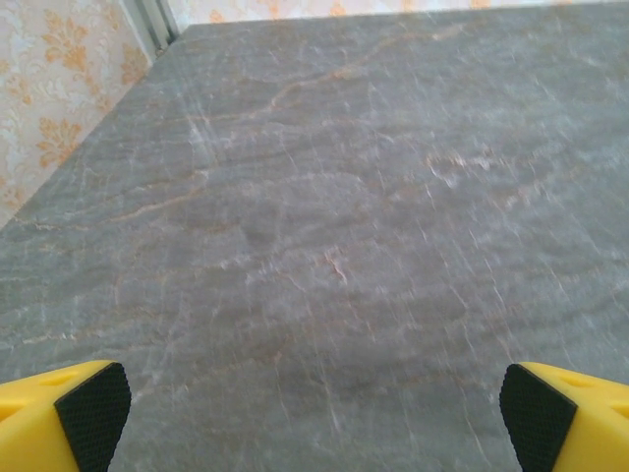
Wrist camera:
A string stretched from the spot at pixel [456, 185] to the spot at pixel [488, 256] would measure 50 mm.
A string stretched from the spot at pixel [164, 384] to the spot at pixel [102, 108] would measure 347 mm.
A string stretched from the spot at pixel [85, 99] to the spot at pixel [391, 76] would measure 301 mm.
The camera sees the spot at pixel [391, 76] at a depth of 303 mm.
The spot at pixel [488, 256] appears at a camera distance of 186 mm.
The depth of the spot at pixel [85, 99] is 384 mm.
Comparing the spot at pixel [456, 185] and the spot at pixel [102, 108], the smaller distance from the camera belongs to the spot at pixel [456, 185].
